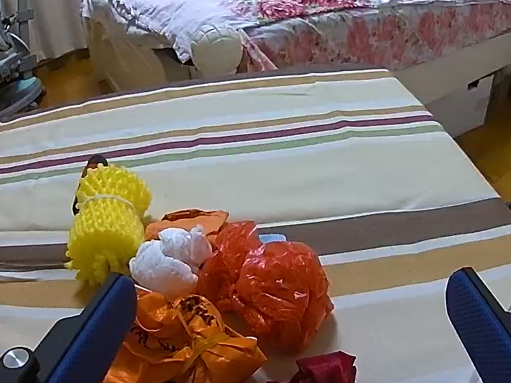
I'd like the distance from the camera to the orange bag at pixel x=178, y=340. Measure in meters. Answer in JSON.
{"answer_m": 0.162}
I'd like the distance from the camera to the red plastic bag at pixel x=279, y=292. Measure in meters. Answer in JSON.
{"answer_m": 0.168}
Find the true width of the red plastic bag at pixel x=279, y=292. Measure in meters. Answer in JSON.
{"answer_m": 0.047}
